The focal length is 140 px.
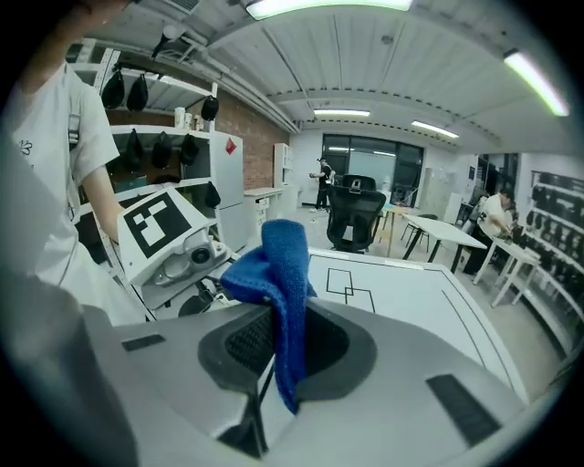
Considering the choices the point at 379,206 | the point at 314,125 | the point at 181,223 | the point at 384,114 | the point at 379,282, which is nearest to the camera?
the point at 181,223

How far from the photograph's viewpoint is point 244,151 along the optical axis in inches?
94.51

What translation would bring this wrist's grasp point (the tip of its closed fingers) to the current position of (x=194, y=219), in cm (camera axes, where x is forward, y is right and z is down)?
(1.3, -9.0, -6.4)

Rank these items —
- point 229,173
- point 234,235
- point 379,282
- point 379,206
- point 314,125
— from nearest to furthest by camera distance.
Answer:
point 379,282, point 379,206, point 229,173, point 234,235, point 314,125

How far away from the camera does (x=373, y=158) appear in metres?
3.802

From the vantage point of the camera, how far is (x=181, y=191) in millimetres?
1088

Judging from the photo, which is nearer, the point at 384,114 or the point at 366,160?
the point at 384,114

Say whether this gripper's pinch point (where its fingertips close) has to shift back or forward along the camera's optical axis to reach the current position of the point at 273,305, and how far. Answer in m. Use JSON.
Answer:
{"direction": "back", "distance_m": 0.019}

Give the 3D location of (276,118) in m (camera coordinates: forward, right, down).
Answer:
(2.856, -0.394, -2.783)

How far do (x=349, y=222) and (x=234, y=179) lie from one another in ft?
4.622

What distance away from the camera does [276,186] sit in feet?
12.135

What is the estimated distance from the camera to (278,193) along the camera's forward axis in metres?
2.963

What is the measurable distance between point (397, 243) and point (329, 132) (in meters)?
3.835

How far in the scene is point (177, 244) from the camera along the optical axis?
10.1 centimetres

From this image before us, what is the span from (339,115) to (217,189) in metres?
3.848

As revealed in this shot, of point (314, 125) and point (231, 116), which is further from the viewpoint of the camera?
point (314, 125)

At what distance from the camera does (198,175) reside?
1208 millimetres

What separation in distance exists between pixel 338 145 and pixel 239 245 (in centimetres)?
435.6

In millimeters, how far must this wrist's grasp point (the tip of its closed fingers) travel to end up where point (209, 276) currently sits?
79

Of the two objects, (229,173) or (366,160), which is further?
(366,160)

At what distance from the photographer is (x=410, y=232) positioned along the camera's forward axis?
8.861ft

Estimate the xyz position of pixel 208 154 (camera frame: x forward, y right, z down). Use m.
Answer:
(1.106, -0.810, -0.726)

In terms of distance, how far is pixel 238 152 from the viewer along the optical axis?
1.496 metres

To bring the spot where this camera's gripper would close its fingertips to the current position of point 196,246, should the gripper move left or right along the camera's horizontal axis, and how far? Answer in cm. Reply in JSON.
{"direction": "left", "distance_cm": 7.9}

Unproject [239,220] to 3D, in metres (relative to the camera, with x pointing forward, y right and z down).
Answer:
(1.800, -0.725, -0.132)

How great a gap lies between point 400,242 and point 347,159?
10.344ft

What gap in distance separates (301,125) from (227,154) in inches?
142.40
